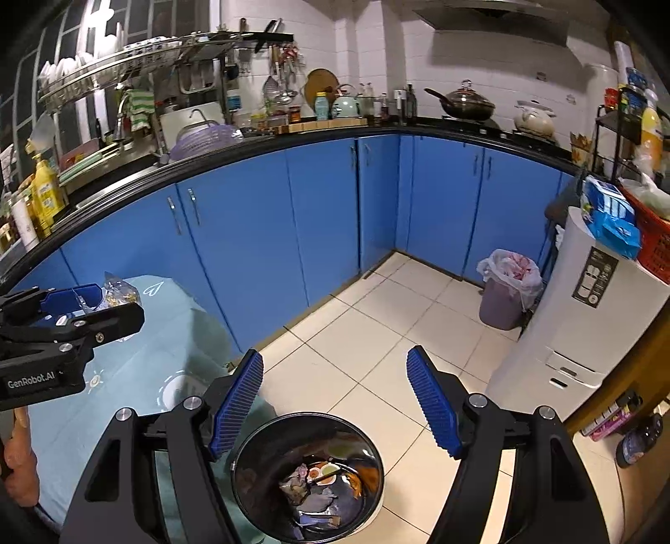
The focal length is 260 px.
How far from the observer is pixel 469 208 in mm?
1084

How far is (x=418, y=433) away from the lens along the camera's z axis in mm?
712

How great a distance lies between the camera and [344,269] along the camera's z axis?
1260mm

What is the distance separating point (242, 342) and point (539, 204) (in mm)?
1384

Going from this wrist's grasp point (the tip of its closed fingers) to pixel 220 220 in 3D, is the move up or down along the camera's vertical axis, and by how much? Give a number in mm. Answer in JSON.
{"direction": "up", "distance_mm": 226}

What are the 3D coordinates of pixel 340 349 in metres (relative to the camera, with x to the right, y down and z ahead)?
(0.024, 0.267, 1.030)

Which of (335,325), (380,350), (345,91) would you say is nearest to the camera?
(380,350)

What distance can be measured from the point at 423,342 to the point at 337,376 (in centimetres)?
38.9

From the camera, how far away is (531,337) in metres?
0.570

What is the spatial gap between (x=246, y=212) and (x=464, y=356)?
3.233 ft

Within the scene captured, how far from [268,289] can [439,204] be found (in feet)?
3.048

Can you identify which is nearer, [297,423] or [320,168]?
[297,423]

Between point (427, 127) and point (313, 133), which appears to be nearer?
point (313, 133)

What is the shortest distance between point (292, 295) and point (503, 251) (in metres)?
0.978

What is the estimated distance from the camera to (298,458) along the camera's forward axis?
45.5 cm

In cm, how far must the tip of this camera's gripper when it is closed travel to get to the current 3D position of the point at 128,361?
34.8

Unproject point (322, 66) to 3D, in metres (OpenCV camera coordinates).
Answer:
(-0.076, -1.356, 1.173)

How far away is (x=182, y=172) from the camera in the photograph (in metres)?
0.543

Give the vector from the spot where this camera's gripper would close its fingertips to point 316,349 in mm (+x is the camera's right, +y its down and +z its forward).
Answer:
(-77, 232, 903)

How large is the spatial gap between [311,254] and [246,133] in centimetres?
57.0

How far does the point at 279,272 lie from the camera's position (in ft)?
3.147

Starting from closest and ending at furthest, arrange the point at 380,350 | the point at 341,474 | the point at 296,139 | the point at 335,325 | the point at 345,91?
the point at 341,474
the point at 296,139
the point at 380,350
the point at 335,325
the point at 345,91

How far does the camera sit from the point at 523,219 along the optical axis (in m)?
0.905

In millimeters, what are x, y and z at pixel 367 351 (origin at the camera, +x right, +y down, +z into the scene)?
(133, 273, 1010)

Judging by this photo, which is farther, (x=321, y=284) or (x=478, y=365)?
(x=321, y=284)

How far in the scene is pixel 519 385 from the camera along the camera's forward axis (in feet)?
1.982

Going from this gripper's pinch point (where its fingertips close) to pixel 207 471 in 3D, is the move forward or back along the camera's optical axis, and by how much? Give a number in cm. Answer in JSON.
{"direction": "back", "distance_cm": 8.0}
